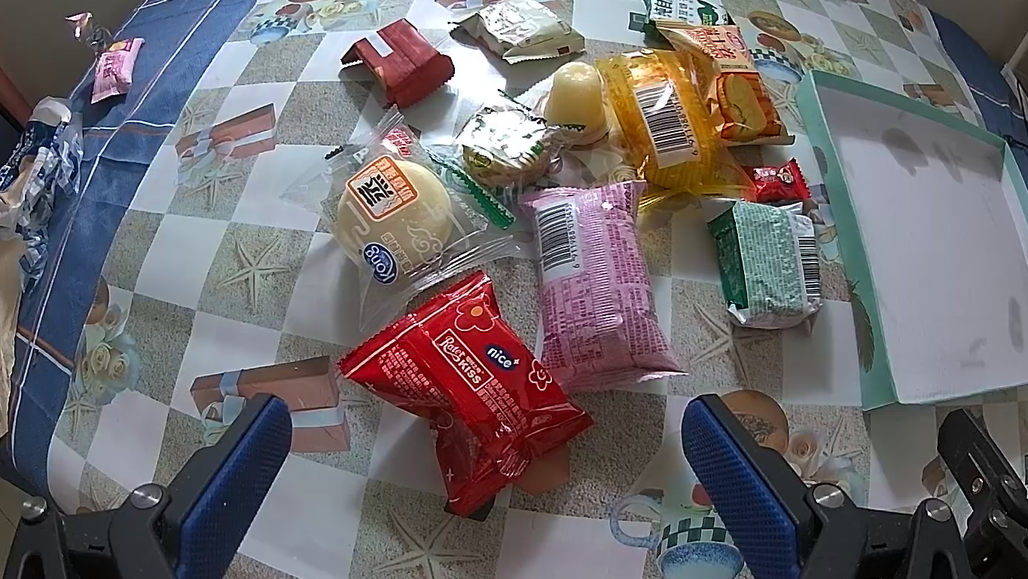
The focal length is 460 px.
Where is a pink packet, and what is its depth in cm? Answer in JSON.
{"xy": [605, 337], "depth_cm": 18.1}
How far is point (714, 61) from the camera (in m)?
0.234
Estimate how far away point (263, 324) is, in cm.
23.3
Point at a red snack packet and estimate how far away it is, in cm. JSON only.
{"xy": [449, 360], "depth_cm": 17.6}
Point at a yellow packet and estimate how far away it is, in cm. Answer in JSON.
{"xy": [675, 149], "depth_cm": 21.7}
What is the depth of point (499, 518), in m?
0.184
